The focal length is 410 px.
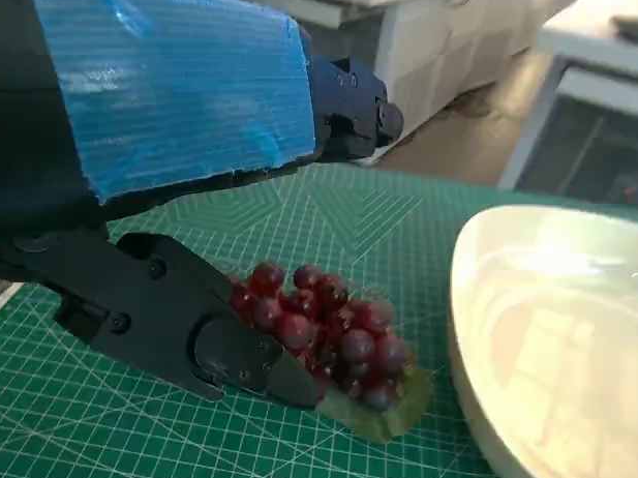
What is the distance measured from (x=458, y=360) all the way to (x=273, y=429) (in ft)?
0.35

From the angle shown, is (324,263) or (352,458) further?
(324,263)

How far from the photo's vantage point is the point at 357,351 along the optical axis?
0.20 meters

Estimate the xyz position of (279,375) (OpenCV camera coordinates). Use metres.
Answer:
(-0.012, 0.041, 0.122)

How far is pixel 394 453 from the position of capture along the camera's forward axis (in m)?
0.22

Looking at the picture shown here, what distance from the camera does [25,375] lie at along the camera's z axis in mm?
231

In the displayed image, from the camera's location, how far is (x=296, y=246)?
339 mm

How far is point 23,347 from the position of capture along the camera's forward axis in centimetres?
24.5

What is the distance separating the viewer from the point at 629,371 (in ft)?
0.88

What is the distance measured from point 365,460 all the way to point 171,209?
0.849ft

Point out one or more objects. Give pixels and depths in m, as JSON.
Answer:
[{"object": "red grapes", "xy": [327, 335], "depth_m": 0.218}, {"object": "green leaf", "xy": [378, 415], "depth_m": 0.226}]

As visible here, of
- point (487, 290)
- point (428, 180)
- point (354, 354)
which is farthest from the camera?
point (428, 180)

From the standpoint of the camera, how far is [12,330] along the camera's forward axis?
0.828 ft

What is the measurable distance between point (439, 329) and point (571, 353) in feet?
0.29

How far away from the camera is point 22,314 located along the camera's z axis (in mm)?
262

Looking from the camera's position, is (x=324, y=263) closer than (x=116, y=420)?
No

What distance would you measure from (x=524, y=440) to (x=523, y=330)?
8.2 centimetres

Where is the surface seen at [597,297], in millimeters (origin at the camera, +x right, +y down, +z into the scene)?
(219, 46, 315)
